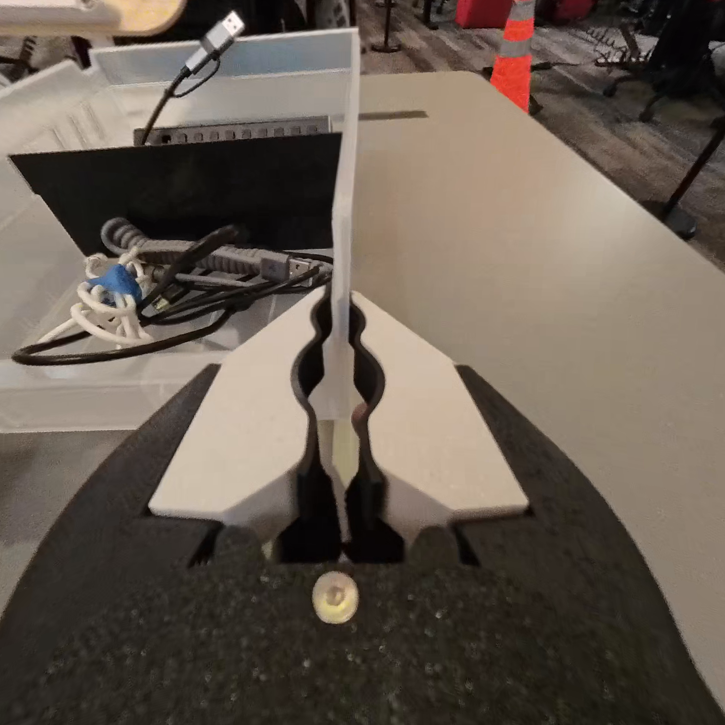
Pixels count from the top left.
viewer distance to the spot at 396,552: 171 millimetres
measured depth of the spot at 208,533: 62 millimetres
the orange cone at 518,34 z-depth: 1387 millimetres
